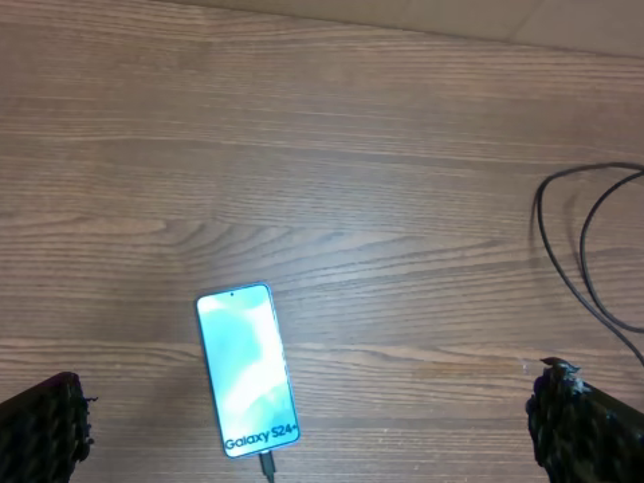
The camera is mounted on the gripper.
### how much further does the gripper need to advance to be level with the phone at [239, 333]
10.9 inches.

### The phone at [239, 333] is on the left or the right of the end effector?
Left.

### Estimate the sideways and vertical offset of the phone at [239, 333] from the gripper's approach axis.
Left by 2.2 inches, down by 7.8 inches.

